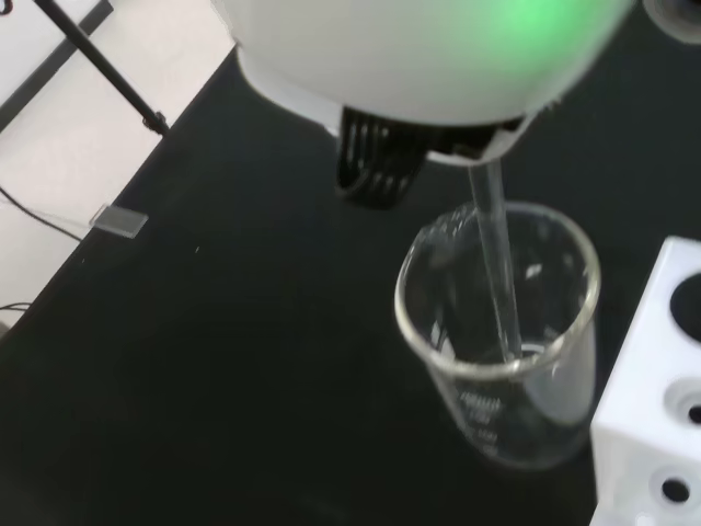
Given 100 mm, is the point at 576,283 nearer the camera than that?
(A) Yes
(B) No
(B) No

Please compute the straight-line distance between the point at 173,410 and the point at 576,283.
(A) 226 mm
(B) 355 mm
(A) 226 mm

Tell me which of the point at 173,410 and the point at 482,272 is more distant from the lens.
(A) the point at 482,272
(B) the point at 173,410
(B) the point at 173,410

If I'm looking through this camera, how far away is the point at 370,342?
(A) 344 mm
(B) 195 mm
(A) 344 mm

How far off is the point at 140,65 from whoever took this picture?
(A) 2028 mm
(B) 1125 mm
(C) 3655 mm
(A) 2028 mm

Of the point at 617,297 and the point at 130,78, which has the smaller depth?
(A) the point at 130,78
(B) the point at 617,297
(B) the point at 617,297

Estimate the true distance between the point at 617,297 and the point at 130,78.
(A) 8178 mm
(B) 947 mm
(C) 3986 mm
(D) 1943 mm
(D) 1943 mm

